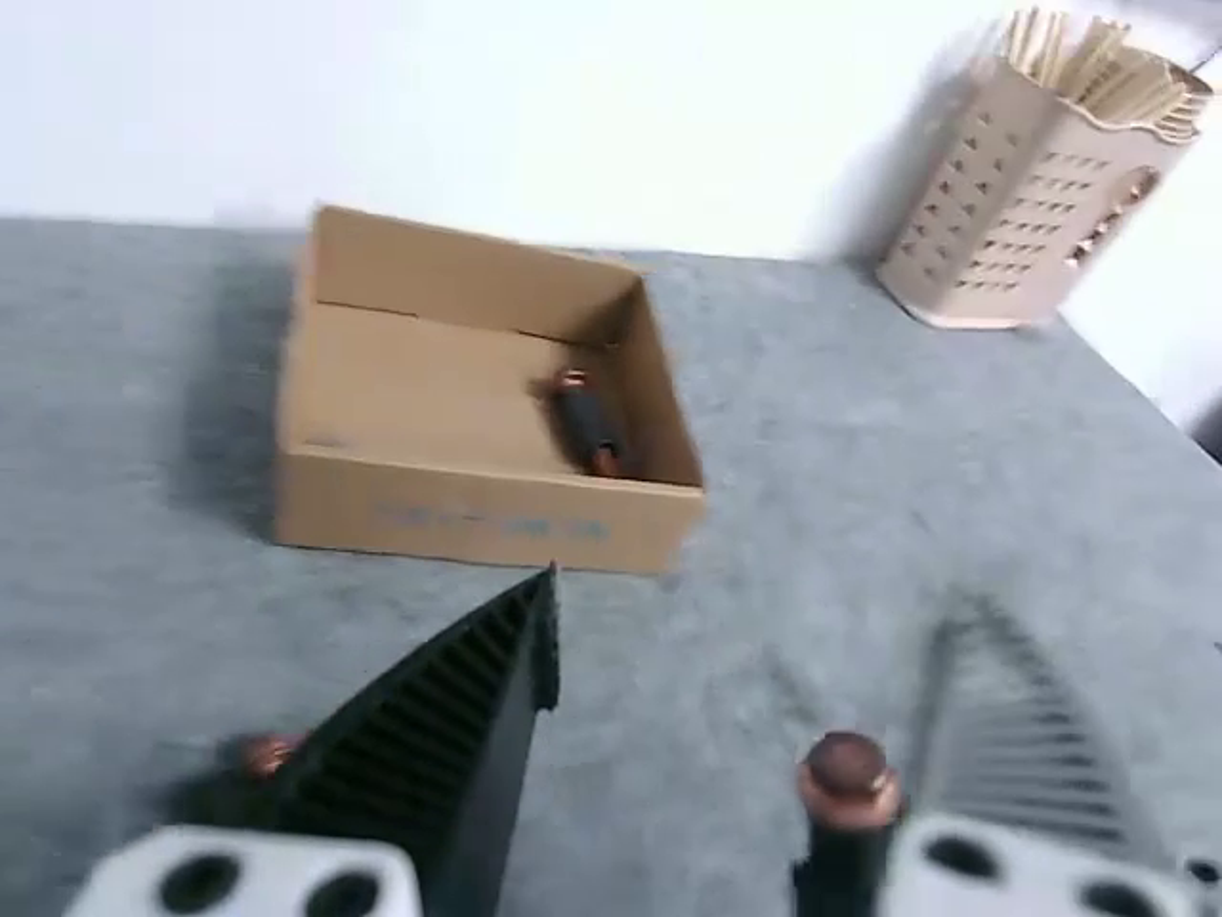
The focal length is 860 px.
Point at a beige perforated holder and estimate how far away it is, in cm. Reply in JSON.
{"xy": [1041, 172], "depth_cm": 52.3}
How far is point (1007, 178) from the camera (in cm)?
53.1
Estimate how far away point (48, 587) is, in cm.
27.5
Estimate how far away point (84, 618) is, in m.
0.271
